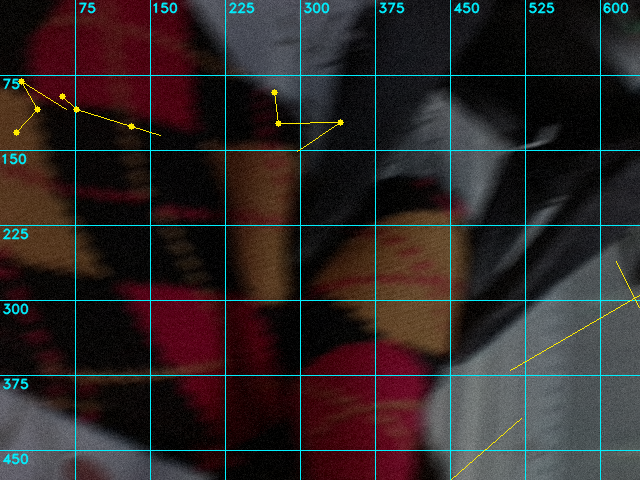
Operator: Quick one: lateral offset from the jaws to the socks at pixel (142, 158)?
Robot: 41 mm left
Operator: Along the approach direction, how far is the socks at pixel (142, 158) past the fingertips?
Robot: 10 mm
